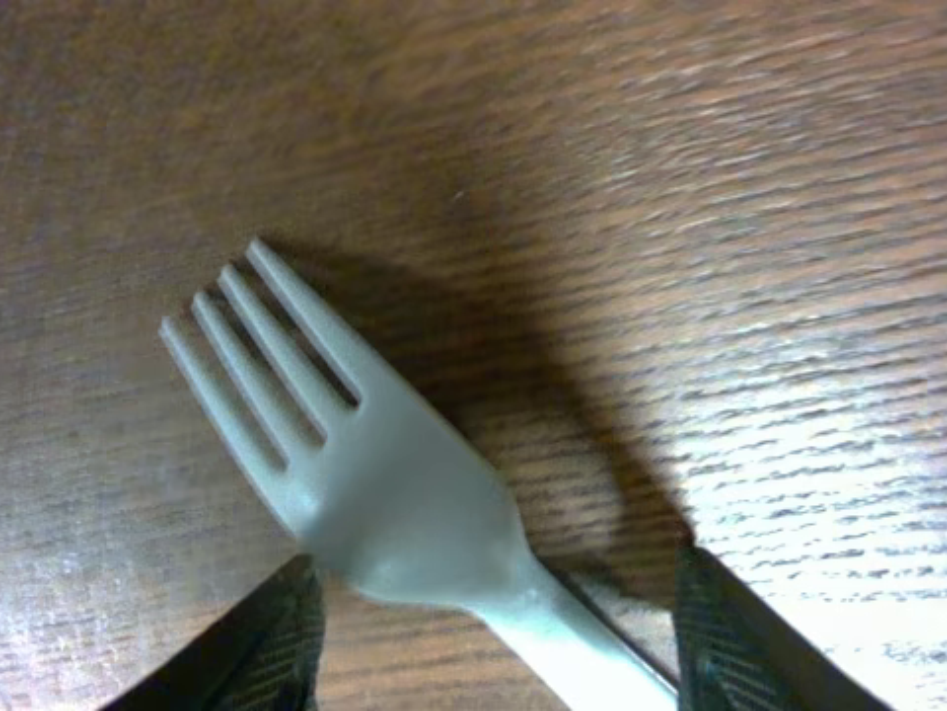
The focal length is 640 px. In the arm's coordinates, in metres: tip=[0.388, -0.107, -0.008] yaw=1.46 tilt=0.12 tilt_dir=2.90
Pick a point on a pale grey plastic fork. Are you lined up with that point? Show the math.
Pale grey plastic fork: pixel (391, 502)
Going straight down, the gripper lands at: (478, 588)
Error right in the picture ≈ -0.012 m
Error up in the picture ≈ 0.018 m
Picture right, in the arm's axes = (cos(yaw), sin(yaw)) = (cos(1.46), sin(1.46)) = (0.111, 0.994)
Picture up, in the arm's axes = (-sin(yaw), cos(yaw)) = (-0.994, 0.111)
Move = error right × picture right + error up × picture up = -0.012 × (0.111, 0.994) + 0.018 × (-0.994, 0.111) = (-0.019, -0.010) m
New position = tip + move = (0.388, -0.107) + (-0.019, -0.010) = (0.369, -0.117) m
Length of the move = √((-0.019)² + (-0.010)²) = 0.021 m
Lined up (within 0.02 m)? 0.021 ≥ 0.02, so no
